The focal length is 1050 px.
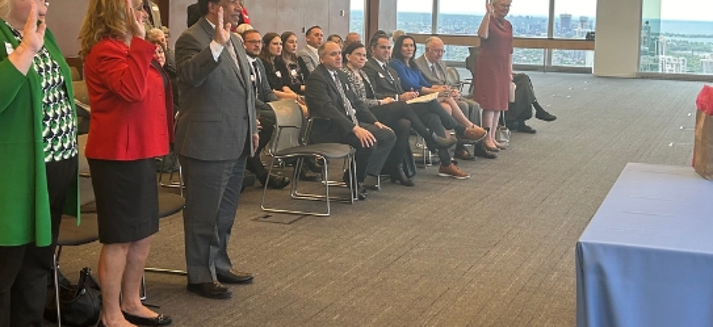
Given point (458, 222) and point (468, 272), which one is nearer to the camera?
point (468, 272)

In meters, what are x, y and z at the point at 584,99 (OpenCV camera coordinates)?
(3.87, -1.09, 17.57)

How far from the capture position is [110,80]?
4.19 meters

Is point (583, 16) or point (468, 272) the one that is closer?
point (468, 272)

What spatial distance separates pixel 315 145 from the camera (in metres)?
7.81

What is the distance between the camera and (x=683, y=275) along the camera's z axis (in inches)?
124

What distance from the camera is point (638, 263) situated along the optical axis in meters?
3.18

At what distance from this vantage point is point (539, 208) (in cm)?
779

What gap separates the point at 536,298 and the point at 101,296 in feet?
6.92

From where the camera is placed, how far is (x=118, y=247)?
4.41m

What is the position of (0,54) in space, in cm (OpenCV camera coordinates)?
(-115, -35, 347)

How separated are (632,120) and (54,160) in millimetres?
11679

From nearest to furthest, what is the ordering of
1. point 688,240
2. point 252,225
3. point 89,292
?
point 688,240, point 89,292, point 252,225

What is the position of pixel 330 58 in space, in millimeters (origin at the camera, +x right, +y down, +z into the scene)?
(-199, -805, 8057)

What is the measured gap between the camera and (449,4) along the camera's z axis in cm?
2644

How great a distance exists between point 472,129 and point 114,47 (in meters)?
5.99

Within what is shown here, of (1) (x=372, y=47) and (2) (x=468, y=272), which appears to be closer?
(2) (x=468, y=272)

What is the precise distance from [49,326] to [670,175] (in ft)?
9.07

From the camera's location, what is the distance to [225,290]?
517 centimetres

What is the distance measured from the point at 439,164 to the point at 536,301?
4.82 m

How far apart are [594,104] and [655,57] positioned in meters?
7.87

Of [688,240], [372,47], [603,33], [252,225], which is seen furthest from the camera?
[603,33]

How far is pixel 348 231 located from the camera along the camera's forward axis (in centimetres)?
685
